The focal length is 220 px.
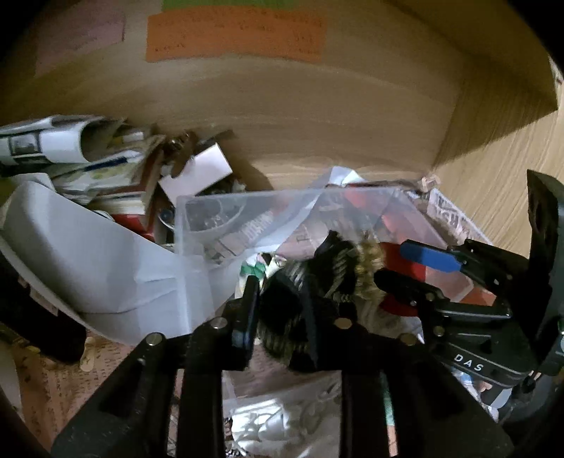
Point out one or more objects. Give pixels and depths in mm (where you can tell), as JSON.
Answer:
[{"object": "clear plastic box", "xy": [226, 208]}, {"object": "white box", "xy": [197, 173], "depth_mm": 198}, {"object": "crumpled bag", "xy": [282, 416]}, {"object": "wooden back wall", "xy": [317, 106], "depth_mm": 252}]

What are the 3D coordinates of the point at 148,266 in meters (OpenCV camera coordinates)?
(-0.132, 0.039, 0.184)

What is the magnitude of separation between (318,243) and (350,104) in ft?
0.65

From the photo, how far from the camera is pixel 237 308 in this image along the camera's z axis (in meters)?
0.09

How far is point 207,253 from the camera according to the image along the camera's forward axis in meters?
0.22

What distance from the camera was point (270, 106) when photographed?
238mm

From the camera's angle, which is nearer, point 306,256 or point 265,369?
point 265,369

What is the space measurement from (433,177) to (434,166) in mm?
26

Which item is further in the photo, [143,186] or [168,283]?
[168,283]

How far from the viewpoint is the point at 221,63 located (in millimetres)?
182

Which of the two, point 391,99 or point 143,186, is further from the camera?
point 391,99

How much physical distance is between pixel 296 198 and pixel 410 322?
0.573 feet

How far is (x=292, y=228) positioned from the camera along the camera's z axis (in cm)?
26.6

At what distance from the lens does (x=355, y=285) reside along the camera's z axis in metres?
0.17

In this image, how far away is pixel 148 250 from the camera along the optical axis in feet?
0.60

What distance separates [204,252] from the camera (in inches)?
8.54

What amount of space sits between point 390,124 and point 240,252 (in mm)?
304

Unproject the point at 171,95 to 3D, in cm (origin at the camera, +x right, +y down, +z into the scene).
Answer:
(-12.5, -15.1, 18.9)
